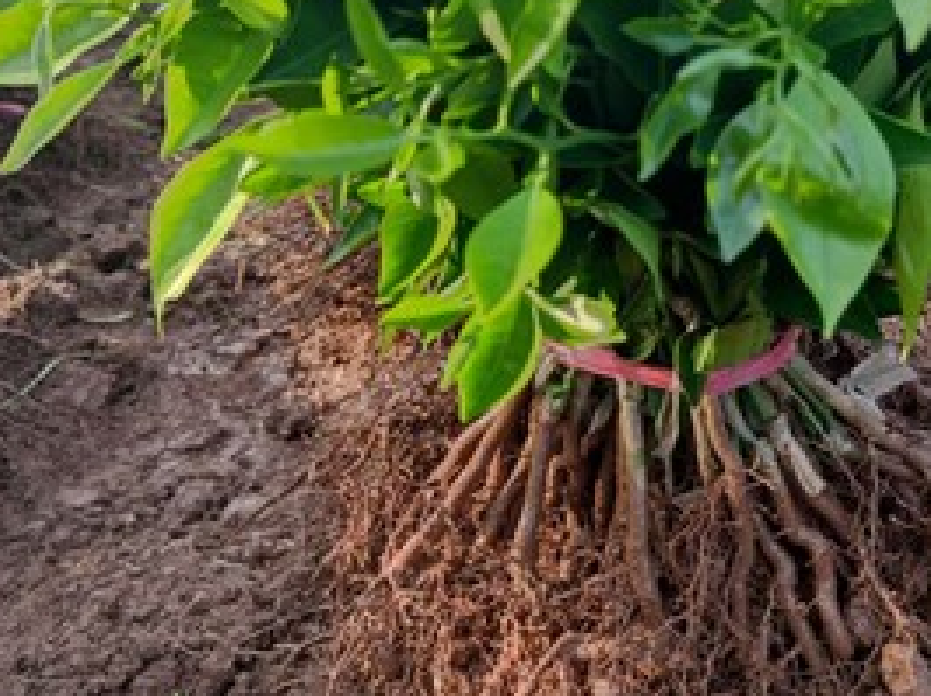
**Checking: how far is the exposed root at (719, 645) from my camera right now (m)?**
1.054 metres.

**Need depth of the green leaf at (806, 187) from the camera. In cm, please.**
81.3 centimetres.

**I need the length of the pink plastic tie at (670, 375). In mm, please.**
103 millimetres.

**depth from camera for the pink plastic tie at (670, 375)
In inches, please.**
39.9 inches.

